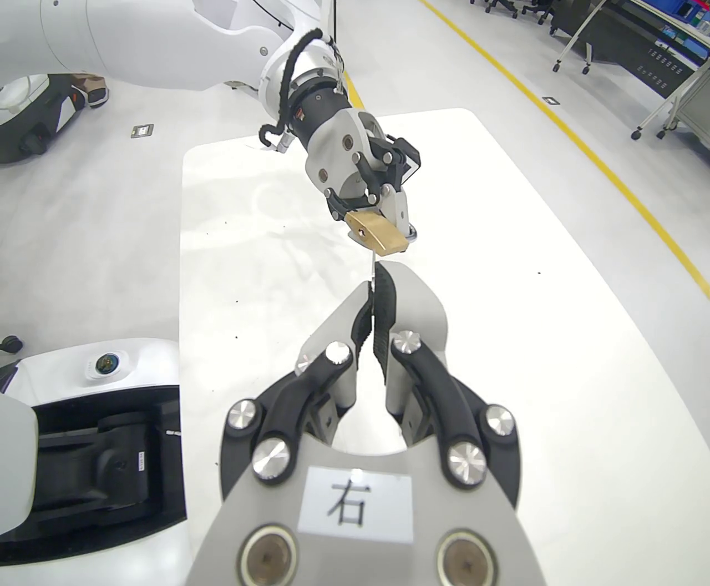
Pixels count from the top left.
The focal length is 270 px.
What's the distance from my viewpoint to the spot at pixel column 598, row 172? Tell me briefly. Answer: Around 1.78 meters.
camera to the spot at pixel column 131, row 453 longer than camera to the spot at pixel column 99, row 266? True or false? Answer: false
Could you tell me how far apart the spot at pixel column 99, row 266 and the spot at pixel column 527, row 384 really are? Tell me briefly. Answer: Close to 1.87 meters.
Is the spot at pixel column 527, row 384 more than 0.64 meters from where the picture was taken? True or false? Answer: false
